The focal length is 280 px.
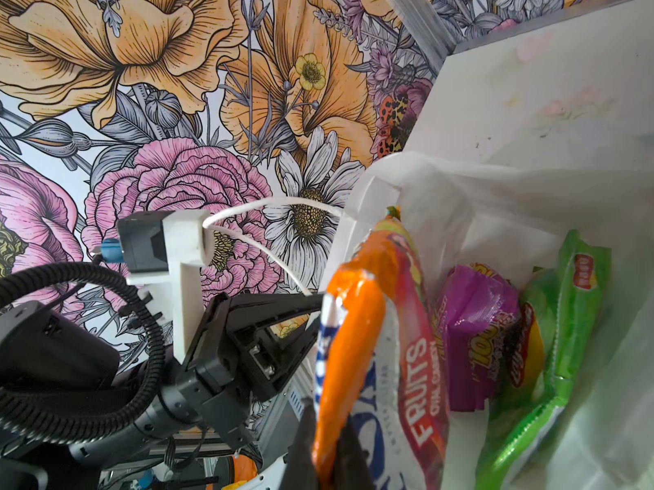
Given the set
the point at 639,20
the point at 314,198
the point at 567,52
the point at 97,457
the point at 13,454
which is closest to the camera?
the point at 13,454

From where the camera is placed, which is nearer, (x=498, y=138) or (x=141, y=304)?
(x=141, y=304)

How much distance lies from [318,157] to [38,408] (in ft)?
1.767

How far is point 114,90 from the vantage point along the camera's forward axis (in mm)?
412

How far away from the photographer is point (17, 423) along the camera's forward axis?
135 millimetres

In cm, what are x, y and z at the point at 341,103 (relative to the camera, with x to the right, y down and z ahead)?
(2.9, -27.5, 58.9)

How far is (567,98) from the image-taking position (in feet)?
1.335

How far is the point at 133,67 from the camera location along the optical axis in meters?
0.416

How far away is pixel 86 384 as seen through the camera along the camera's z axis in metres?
0.165

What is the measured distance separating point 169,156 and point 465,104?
549mm

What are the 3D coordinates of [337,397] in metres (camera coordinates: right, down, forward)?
(0.002, 0.034, 0.065)

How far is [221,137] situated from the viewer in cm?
49.7

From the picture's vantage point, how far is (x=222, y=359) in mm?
157

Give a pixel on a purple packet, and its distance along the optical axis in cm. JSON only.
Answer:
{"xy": [476, 330], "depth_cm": 23.5}

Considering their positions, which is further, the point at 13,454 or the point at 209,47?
the point at 209,47

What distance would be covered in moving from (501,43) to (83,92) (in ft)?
2.275

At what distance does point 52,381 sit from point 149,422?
0.059 m

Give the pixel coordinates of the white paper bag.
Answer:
(493, 199)

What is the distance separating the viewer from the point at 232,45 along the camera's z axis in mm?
470
